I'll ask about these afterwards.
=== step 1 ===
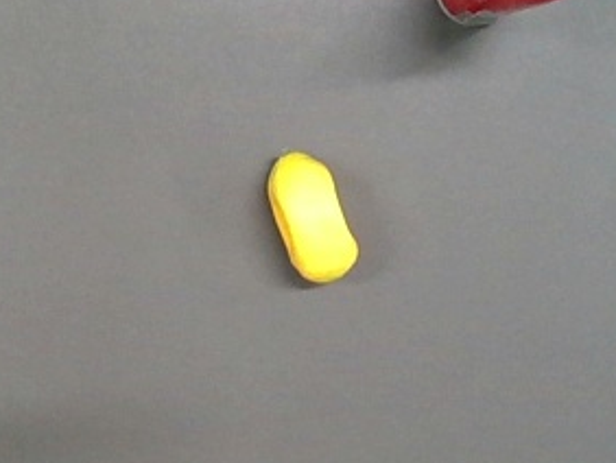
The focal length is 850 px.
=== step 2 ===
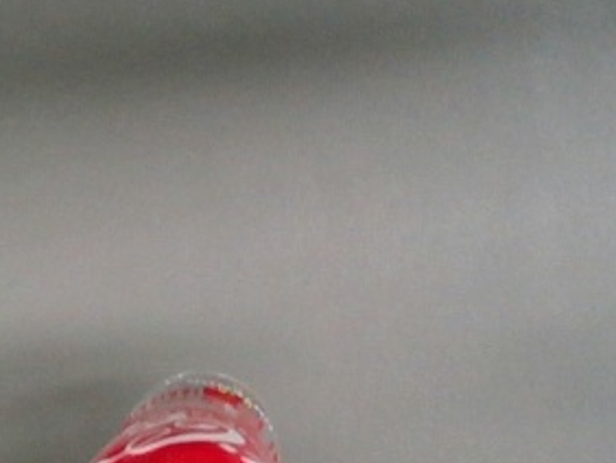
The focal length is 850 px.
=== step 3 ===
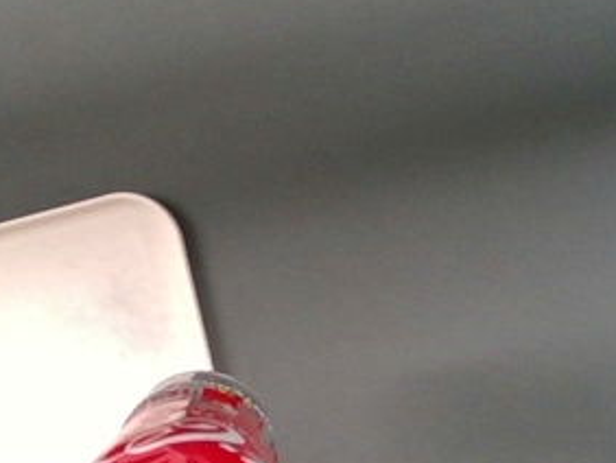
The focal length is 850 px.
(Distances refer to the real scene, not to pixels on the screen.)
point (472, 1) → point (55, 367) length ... 31.1 cm.
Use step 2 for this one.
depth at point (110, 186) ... 45.9 cm.
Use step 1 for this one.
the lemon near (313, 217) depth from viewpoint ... 53.3 cm.
